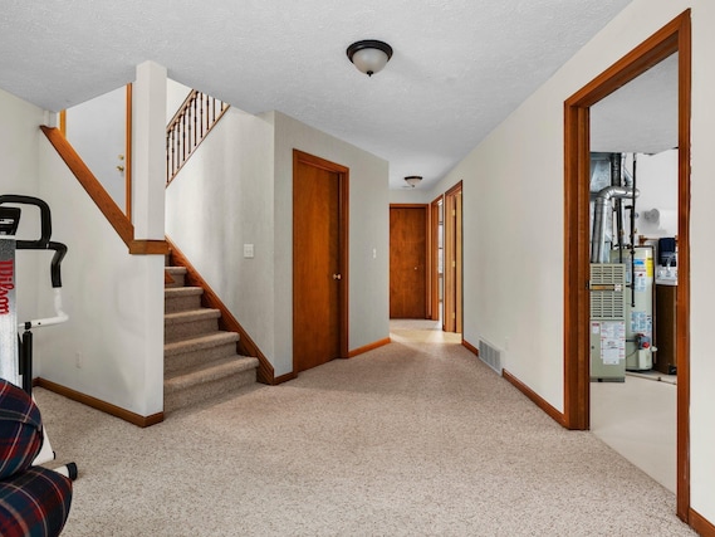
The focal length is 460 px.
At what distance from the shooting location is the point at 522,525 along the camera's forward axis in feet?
5.99

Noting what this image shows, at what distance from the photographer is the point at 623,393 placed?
3876 mm

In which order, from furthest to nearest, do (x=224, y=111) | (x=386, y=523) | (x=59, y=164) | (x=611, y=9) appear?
(x=224, y=111) > (x=59, y=164) > (x=611, y=9) > (x=386, y=523)

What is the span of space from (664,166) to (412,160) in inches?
119

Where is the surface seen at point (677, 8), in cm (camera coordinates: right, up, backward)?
(134, 109, -190)

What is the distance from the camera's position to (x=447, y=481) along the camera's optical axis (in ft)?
7.21

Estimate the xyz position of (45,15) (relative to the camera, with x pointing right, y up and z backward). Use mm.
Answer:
(-1593, 1292, -2378)

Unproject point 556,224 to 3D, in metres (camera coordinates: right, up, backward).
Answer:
(1.33, 0.29, -3.06)

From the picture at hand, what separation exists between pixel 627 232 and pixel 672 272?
0.71m

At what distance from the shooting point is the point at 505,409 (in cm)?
330

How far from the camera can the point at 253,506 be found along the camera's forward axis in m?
1.98

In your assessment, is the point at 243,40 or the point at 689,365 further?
the point at 243,40

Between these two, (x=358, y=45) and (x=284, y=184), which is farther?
(x=284, y=184)

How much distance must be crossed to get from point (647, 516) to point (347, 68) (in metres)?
2.89

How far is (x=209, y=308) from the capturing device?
436 centimetres

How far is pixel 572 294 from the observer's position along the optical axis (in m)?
2.87

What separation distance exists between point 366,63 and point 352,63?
0.92 ft

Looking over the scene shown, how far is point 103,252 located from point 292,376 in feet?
6.05

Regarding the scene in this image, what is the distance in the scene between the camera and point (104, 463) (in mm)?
2397

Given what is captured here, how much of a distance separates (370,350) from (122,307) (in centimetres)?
301

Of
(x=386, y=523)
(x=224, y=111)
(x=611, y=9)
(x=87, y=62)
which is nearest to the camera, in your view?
(x=386, y=523)

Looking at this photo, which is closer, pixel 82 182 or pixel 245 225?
pixel 82 182

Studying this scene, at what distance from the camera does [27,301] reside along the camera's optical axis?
12.3 ft
